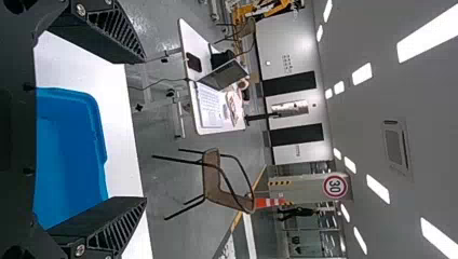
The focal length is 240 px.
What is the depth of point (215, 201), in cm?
190.9
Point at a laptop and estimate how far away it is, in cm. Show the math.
Location: (229, 72)
Opposite edges: (208, 84), (241, 66)
Span in the image = √((241 - 208)² + (84 - 66)²) = 38 px
Real span ≈ 21.4 cm
Distance from the camera = focal length · real span / span in the image = 240 · 21.4 / 38 = 135.2 cm
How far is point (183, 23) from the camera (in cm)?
119.2
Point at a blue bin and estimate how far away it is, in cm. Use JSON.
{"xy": [70, 186], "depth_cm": 40.2}
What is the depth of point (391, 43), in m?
3.47
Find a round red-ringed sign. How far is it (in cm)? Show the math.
Location: (334, 186)
Opposite edges: (323, 187), (347, 187)
Span in the image = 347 - 323 = 24 px
Real span ≈ 44.1 cm
Distance from the camera = focal length · real span / span in the image = 240 · 44.1 / 24 = 441.0 cm
